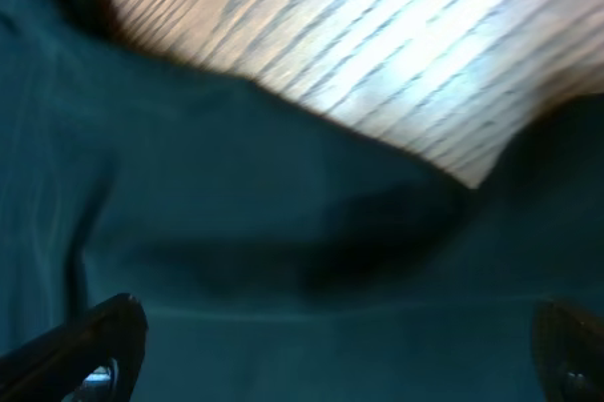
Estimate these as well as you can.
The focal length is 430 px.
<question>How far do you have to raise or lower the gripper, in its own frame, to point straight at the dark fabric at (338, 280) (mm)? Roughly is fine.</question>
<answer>down: 56</answer>
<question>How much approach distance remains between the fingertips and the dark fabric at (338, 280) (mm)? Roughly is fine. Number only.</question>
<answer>79</answer>
